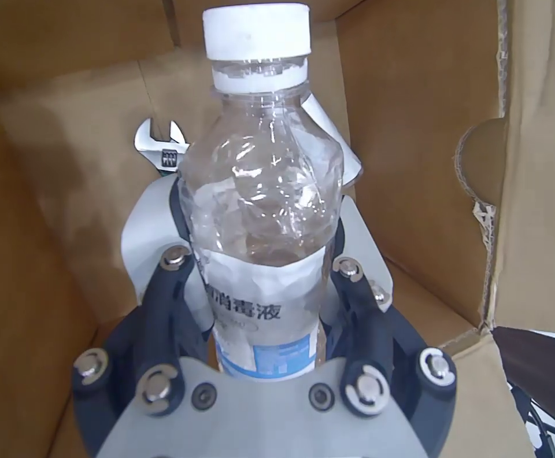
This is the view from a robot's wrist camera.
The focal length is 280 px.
[request] Would you say the cardboard box at <425, 124> or the wrench at <156, 145> is farther from the camera?
[reply] Of the cardboard box at <425, 124> and the wrench at <156, 145>, the more remote from the camera is the wrench.
[request] Could you estimate how far the point at <379, 75> is from the camera in centimeters?
[reply] The point at <379, 75> lies at roughly 20.5 cm from the camera.
[request] What's the z-distance of the point at <154, 112> from the camera in centimeters?
[reply] The depth at the point at <154, 112> is 22.3 cm.
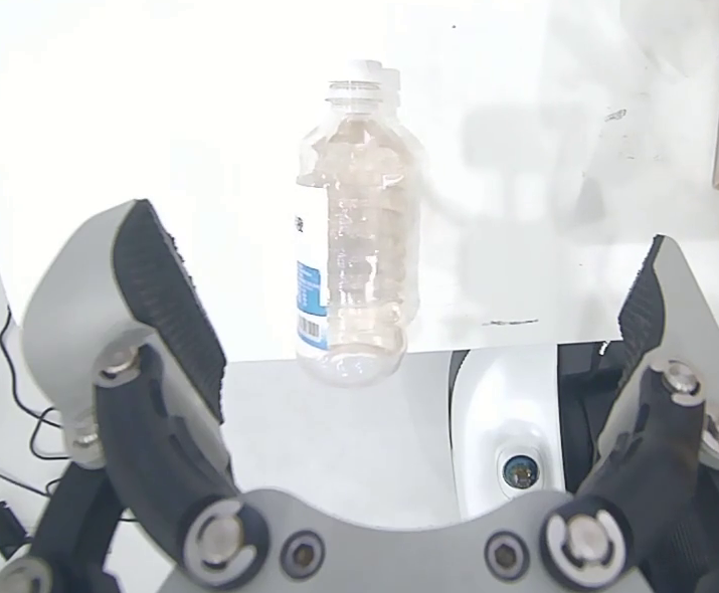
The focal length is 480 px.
[request] Could you estimate how far the point at <527, 249> is from the camera in centimeters?
[reply] The point at <527, 249> lies at roughly 29.7 cm from the camera.
[request] What's the z-distance of the point at <253, 368> from the camera in centimeters?
[reply] The depth at the point at <253, 368> is 110.9 cm.
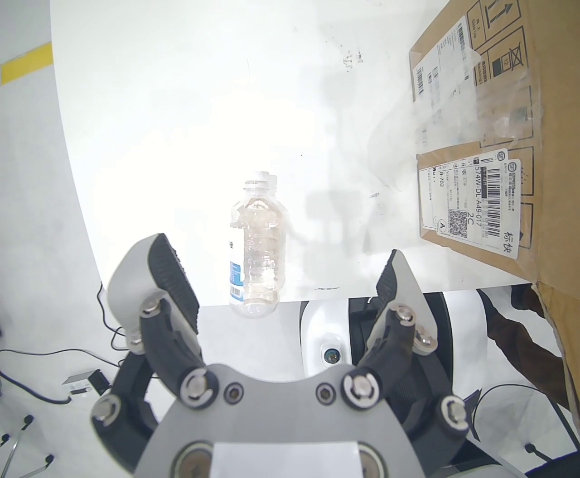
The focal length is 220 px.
[request] Could you estimate how far the point at <188, 61> is from the camera in centimeters?
[reply] The point at <188, 61> lies at roughly 26.9 cm from the camera.
[request] What's the z-distance of the point at <304, 23> from the camera in centimeters?
[reply] The depth at the point at <304, 23> is 25.0 cm.
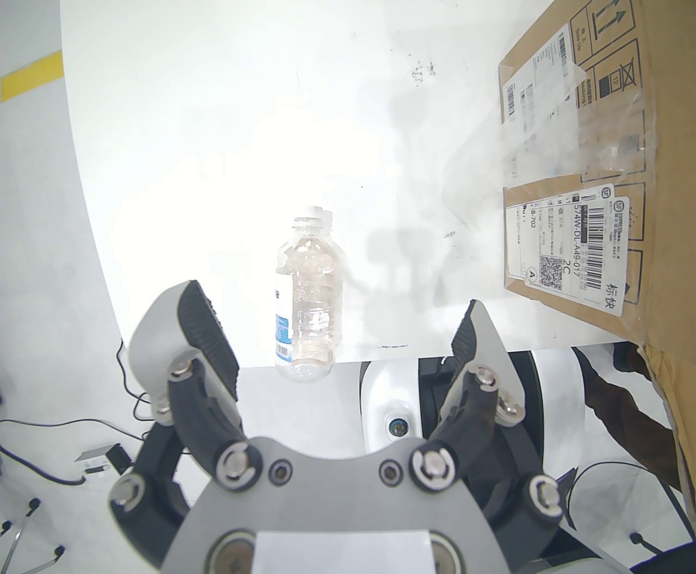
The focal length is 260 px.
[request] Could you estimate how far the point at <314, 27> is from the camera in centimeters?
[reply] The point at <314, 27> lies at roughly 25.4 cm from the camera.
[request] What's the z-distance of the point at <257, 127> from the camera in centimeters?
[reply] The depth at the point at <257, 127> is 27.8 cm.
